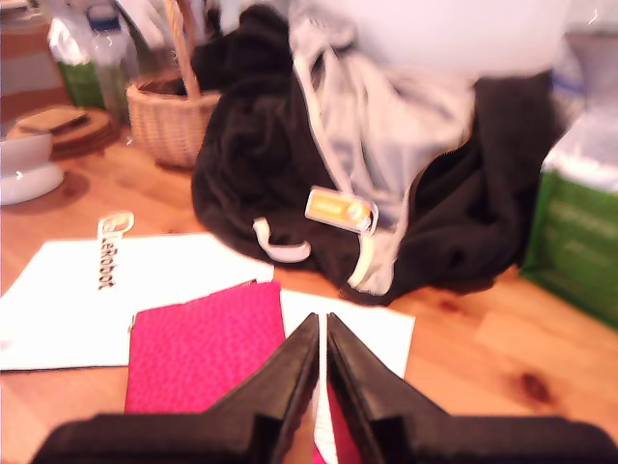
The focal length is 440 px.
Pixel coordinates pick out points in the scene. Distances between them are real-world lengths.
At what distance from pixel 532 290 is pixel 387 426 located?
43.8 centimetres

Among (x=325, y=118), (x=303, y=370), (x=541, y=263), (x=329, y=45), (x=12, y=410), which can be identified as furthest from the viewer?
(x=329, y=45)

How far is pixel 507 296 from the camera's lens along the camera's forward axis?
44.1 cm

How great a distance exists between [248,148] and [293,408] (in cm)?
53.2

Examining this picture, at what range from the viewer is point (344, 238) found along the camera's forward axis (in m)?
0.517

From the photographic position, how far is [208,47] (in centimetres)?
67.7

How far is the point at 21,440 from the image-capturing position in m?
0.328

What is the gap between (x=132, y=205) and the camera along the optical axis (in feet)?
2.058

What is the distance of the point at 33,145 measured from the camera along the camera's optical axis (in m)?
0.642

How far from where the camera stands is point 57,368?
0.385 meters

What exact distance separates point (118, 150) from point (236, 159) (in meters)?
0.336

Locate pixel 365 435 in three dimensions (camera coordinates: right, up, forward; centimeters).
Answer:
(0.9, -3.5, 7.6)

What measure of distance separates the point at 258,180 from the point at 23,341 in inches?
12.74

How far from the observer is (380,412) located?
77 millimetres

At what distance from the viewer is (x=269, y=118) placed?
56.8cm

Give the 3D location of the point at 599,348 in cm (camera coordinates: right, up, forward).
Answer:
(24.7, -9.9, 38.2)

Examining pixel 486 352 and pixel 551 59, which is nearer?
pixel 486 352

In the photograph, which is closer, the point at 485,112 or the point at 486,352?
the point at 486,352

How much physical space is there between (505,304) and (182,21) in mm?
594

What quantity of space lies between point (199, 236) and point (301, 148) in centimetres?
17.1

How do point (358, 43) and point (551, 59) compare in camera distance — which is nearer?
point (551, 59)

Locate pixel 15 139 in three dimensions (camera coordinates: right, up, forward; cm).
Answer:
(-42.5, 13.5, 62.2)

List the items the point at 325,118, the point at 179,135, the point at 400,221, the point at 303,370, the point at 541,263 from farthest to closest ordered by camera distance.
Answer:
the point at 179,135 → the point at 325,118 → the point at 400,221 → the point at 541,263 → the point at 303,370
